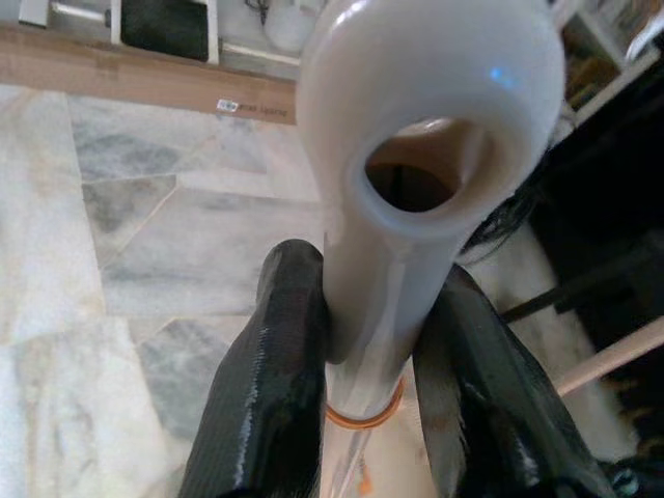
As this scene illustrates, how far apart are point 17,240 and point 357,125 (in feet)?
2.846

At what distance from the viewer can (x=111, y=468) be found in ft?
2.104

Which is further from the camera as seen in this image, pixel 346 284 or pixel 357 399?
pixel 357 399

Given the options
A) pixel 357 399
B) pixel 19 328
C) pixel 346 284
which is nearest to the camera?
pixel 346 284

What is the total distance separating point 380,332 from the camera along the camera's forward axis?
0.077m

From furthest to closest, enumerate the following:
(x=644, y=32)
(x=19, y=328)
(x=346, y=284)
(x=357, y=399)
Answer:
(x=644, y=32)
(x=19, y=328)
(x=357, y=399)
(x=346, y=284)

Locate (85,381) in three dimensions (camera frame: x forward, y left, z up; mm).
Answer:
(682, 410, -218)

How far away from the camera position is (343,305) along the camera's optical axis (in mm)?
75

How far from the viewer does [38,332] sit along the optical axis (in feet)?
2.260

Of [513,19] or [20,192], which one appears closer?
[513,19]

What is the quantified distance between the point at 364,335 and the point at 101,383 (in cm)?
75.7

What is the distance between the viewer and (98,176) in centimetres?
84.8

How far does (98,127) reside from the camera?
2.935 ft

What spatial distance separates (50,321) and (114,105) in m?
0.496

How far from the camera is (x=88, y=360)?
0.699m

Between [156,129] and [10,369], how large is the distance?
1.819 feet

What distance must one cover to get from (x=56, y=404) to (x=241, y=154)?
0.628 metres

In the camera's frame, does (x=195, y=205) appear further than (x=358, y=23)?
Yes

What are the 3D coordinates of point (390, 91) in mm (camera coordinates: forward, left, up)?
(81, -10, 30)

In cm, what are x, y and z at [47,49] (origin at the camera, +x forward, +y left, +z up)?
(83.3, 57.5, 39.2)

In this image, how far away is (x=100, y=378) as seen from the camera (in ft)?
2.276

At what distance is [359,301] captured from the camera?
7.2 cm

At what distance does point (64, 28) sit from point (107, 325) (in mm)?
677
